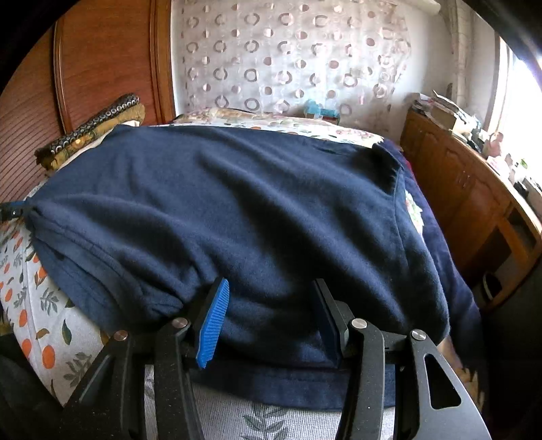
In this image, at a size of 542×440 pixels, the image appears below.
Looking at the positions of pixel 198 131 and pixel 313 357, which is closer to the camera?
pixel 313 357

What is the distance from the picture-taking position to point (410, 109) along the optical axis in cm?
146.4

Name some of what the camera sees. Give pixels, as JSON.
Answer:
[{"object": "cluttered wooden cabinet", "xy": [467, 189]}]

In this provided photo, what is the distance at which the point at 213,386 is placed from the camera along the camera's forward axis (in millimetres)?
100

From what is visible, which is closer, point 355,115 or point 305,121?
point 305,121

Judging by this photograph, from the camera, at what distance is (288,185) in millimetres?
175

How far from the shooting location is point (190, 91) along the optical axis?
175.6 centimetres

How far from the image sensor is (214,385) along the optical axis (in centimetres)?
10.0

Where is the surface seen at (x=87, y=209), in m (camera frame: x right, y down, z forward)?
(-0.170, -0.023, 0.145)

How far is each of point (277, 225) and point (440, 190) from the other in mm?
1589

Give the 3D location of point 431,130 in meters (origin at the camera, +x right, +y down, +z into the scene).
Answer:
(1.277, -0.817, 1.186)

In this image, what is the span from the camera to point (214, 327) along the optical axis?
0.275 ft

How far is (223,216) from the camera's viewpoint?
0.504ft

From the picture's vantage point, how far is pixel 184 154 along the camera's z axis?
21.5 centimetres

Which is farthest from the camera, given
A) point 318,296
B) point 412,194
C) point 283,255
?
point 412,194

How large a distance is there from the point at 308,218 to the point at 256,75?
2065 millimetres

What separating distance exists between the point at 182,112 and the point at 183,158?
2322 mm

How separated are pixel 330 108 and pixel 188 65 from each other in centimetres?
149.0
